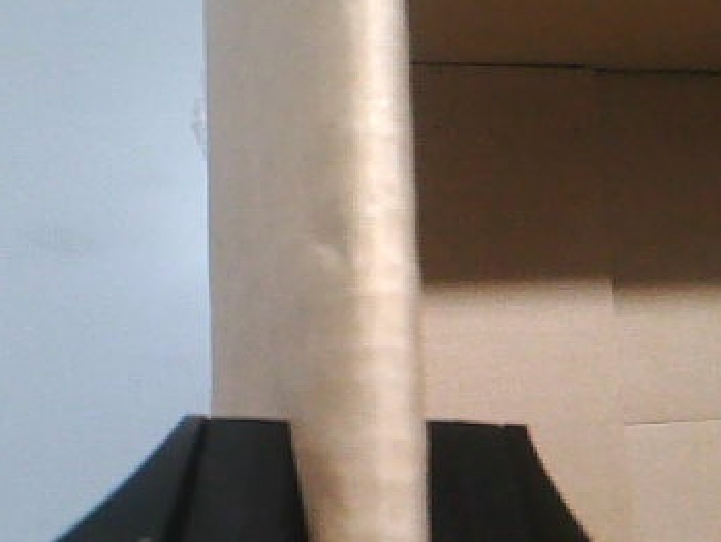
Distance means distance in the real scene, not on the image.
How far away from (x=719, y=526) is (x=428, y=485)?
0.927 feet

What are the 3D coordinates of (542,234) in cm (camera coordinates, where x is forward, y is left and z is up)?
(35.3, -6.3, 1.2)

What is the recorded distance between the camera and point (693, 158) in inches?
14.91

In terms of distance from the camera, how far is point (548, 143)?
36.0cm

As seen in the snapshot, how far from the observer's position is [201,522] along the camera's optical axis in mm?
92

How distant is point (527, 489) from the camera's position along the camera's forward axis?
97 mm

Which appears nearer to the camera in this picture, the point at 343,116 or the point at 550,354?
the point at 343,116

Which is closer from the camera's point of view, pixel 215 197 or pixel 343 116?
pixel 343 116

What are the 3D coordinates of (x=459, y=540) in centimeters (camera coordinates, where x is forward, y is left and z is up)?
(8.9, -0.9, -2.3)

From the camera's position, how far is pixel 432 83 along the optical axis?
353 mm

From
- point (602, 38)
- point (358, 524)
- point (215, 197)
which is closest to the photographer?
point (358, 524)

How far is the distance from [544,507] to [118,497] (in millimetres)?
39

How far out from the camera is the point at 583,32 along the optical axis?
0.33 m

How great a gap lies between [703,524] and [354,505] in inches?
11.29

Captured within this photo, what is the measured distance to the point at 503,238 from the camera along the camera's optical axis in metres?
0.35

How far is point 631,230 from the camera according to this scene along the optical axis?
14.33 inches

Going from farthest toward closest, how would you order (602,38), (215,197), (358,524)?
(602,38) → (215,197) → (358,524)

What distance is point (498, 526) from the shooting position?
0.297ft

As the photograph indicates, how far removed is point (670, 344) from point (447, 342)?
8.3 cm

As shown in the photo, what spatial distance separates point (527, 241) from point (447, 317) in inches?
1.66

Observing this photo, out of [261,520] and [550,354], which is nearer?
[261,520]

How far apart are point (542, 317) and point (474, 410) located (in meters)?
0.04

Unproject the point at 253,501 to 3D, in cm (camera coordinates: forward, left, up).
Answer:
(9.4, 1.0, -2.1)
